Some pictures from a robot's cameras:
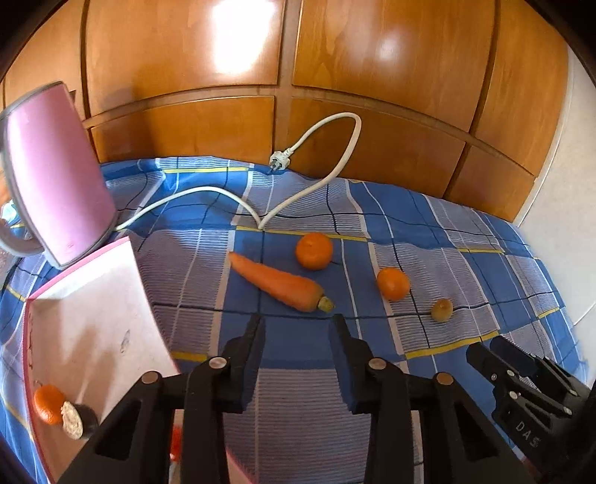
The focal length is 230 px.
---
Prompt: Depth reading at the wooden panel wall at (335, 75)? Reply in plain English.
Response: The camera sees the wooden panel wall at (335, 75) at a depth of 261 millimeters.

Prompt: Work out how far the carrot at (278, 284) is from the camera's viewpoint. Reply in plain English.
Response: The range from the camera to the carrot at (278, 284) is 209 millimeters.

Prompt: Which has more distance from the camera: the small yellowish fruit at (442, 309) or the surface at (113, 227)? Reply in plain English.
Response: In this photo, of the surface at (113, 227) and the small yellowish fruit at (442, 309), the more distant one is the surface at (113, 227).

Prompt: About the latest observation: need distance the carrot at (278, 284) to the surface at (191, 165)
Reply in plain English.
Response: distance from the carrot at (278, 284) to the surface at (191, 165) is roughly 278 millimeters

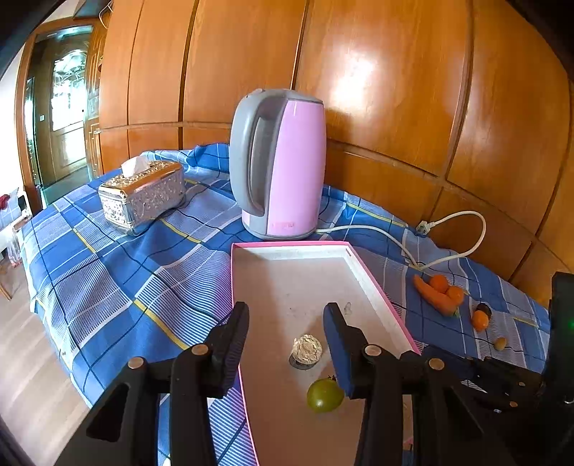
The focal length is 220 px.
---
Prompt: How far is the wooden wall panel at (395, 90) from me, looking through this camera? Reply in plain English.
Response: The depth of the wooden wall panel at (395, 90) is 333 millimeters.

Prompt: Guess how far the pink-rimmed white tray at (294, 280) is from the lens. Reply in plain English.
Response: In this image, the depth of the pink-rimmed white tray at (294, 280) is roughly 303 millimeters.

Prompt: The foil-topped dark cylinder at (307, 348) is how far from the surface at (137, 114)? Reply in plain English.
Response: Going straight from the surface at (137, 114) to the foil-topped dark cylinder at (307, 348) covers 977 millimeters.

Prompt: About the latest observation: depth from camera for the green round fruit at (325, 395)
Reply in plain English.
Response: The z-distance from the camera to the green round fruit at (325, 395) is 154 millimeters.

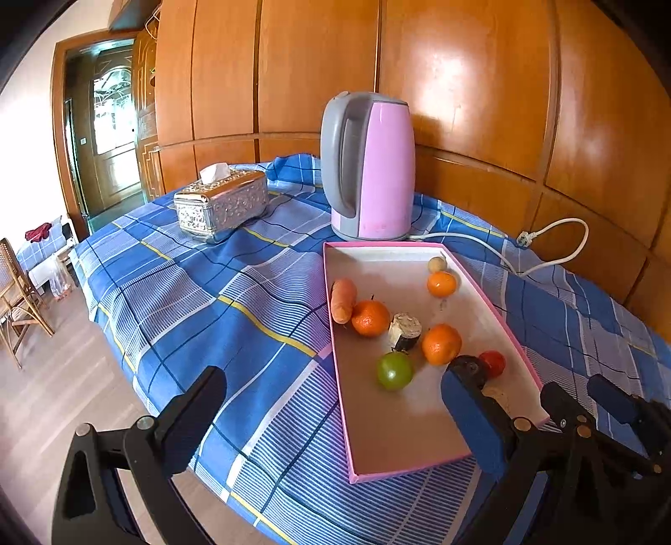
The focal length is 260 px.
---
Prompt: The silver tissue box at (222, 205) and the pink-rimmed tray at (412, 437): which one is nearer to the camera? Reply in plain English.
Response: Comparing the silver tissue box at (222, 205) and the pink-rimmed tray at (412, 437), the smaller distance from the camera belongs to the pink-rimmed tray.

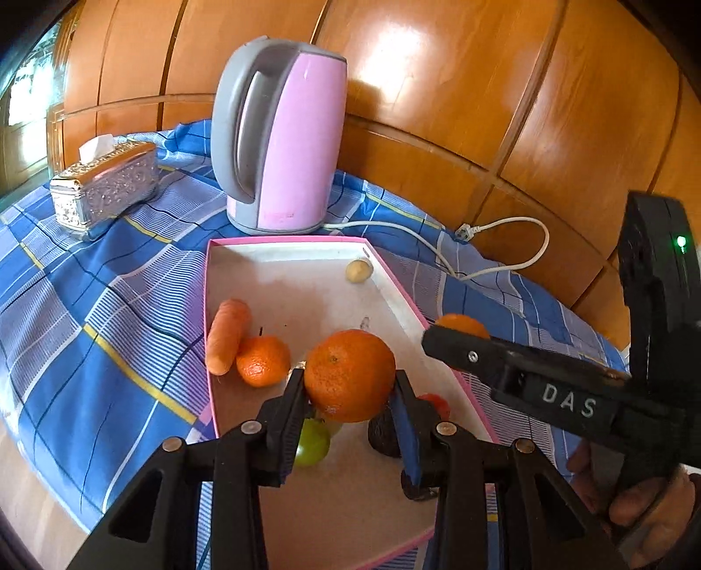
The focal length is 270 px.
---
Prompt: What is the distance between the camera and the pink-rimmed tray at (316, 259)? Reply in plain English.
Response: The z-distance from the camera to the pink-rimmed tray at (316, 259) is 307 millimeters.

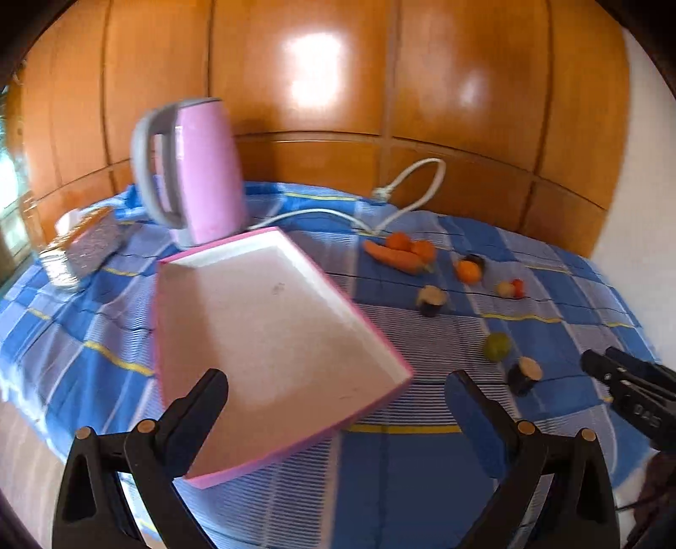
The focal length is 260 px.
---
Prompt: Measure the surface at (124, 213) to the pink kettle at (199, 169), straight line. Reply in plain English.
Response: Going straight from the surface at (124, 213) to the pink kettle at (199, 169) covers 468 millimeters.

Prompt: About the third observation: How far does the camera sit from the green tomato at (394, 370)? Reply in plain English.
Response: As far as I can tell, the green tomato at (394, 370) is 196 millimeters from the camera.

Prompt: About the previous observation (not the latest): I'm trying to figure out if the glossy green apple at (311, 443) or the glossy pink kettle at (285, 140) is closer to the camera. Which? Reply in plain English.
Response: Comparing the glossy green apple at (311, 443) and the glossy pink kettle at (285, 140), the smaller distance from the camera belongs to the glossy green apple.

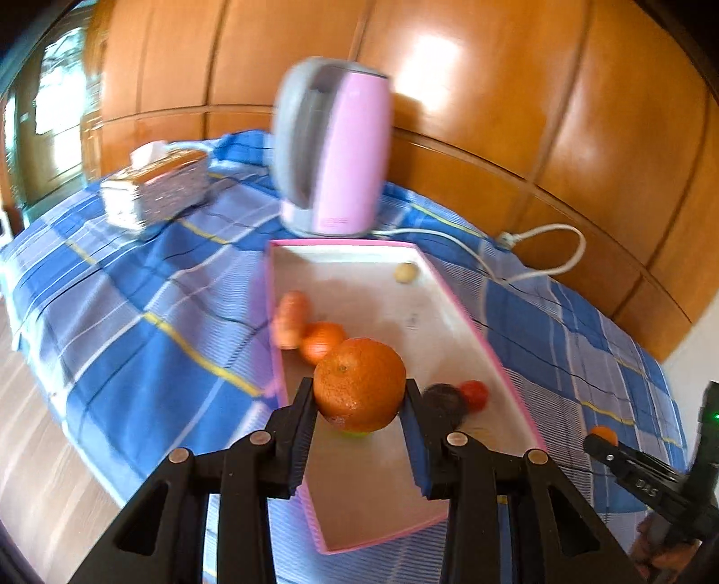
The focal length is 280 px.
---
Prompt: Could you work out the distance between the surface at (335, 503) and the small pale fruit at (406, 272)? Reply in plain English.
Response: The estimated distance from the small pale fruit at (406, 272) to the surface at (335, 503) is 254 millimeters.

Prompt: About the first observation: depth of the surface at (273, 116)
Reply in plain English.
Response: The distance from the camera to the surface at (273, 116) comes out to 311 millimeters.

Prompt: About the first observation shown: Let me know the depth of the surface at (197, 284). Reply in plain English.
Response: Along the camera's viewing axis, the surface at (197, 284) is 214 millimeters out.

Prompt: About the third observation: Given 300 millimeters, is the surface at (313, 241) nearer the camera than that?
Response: no

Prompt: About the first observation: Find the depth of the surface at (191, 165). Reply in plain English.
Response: The surface at (191, 165) lies at roughly 338 millimeters from the camera.

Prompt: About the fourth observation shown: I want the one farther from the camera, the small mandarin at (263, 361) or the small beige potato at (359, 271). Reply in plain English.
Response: Given the small mandarin at (263, 361) and the small beige potato at (359, 271), the farther one from the lens is the small beige potato.

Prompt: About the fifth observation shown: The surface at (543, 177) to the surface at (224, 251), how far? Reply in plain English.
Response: The segment joining the surface at (543, 177) and the surface at (224, 251) has a length of 714 millimeters.

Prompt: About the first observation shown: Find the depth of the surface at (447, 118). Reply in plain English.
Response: In camera coordinates, the surface at (447, 118) has a depth of 299 millimeters.

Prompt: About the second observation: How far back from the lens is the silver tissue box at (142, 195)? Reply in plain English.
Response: As far as I can tell, the silver tissue box at (142, 195) is 329 millimeters from the camera.

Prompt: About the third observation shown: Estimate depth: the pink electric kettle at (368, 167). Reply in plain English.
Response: Along the camera's viewing axis, the pink electric kettle at (368, 167) is 333 millimeters out.

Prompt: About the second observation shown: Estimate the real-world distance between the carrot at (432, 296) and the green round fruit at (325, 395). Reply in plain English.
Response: The actual distance between the carrot at (432, 296) and the green round fruit at (325, 395) is close to 256 millimeters.

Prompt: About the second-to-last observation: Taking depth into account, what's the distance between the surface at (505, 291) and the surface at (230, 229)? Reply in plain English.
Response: The vector from the surface at (505, 291) to the surface at (230, 229) has a length of 431 millimeters.

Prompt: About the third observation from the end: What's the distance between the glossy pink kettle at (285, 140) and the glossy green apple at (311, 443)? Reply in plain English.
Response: The Euclidean distance from the glossy pink kettle at (285, 140) to the glossy green apple at (311, 443) measures 273 millimeters.

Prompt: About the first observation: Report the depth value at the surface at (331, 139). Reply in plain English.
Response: The estimated depth of the surface at (331, 139) from the camera is 344 millimeters.

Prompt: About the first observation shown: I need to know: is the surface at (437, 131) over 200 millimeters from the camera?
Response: yes

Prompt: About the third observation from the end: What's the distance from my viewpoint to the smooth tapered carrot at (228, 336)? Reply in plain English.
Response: The distance between the lens and the smooth tapered carrot at (228, 336) is 166 millimeters.

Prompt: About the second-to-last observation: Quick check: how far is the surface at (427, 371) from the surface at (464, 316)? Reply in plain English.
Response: Taking depth into account, the surface at (427, 371) and the surface at (464, 316) are 114 millimeters apart.

